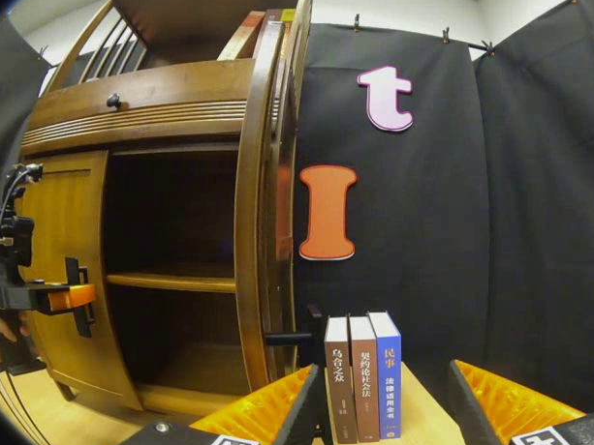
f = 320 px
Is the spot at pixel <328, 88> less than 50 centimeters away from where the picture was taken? No.
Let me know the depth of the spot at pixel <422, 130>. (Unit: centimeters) 93.0 centimeters.
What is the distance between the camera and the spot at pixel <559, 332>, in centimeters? 55.9 centimeters.
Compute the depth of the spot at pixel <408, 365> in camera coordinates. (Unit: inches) 34.3 inches.
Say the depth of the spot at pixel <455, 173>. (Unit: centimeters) 90.4 centimeters.
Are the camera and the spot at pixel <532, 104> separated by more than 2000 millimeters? No.
